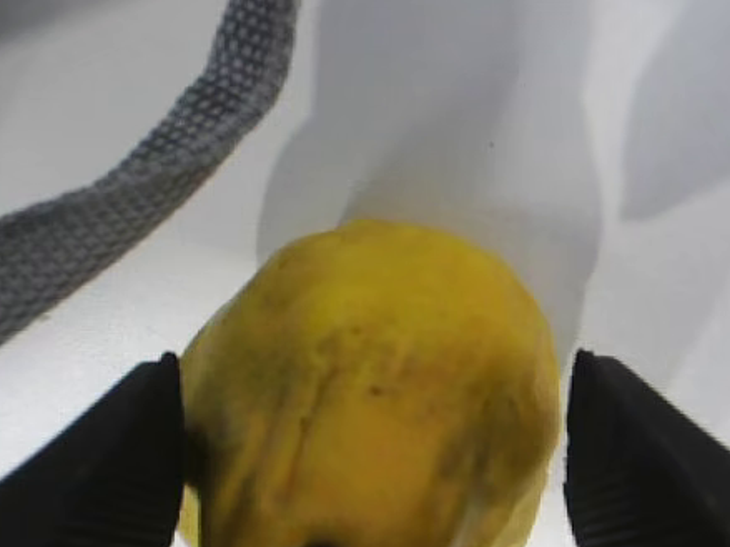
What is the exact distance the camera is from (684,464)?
3.45 inches

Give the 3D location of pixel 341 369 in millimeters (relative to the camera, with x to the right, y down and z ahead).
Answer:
(-3, 13, 112)

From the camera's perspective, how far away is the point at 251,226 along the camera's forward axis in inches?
7.21

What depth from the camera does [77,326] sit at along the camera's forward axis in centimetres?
20.7

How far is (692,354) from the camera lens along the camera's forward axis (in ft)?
0.52

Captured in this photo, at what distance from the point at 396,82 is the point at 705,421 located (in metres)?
0.09

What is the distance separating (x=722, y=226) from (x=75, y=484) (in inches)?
4.70

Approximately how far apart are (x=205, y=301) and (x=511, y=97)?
8.5 centimetres

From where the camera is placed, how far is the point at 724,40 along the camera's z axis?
0.14 m

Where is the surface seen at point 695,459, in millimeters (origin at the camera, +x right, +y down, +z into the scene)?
(36, 20, 88)

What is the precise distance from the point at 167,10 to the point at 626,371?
125 millimetres

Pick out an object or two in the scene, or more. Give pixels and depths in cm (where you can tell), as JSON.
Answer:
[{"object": "pear", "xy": [374, 441], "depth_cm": 10.6}, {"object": "grey webbing handle", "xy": [93, 241]}]

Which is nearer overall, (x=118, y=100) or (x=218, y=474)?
(x=218, y=474)

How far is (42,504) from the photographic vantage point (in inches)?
3.21

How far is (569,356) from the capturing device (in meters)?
0.17

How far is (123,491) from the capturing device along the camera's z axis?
3.80 inches

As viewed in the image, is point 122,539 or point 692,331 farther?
point 692,331

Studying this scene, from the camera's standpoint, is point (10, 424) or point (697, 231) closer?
point (697, 231)
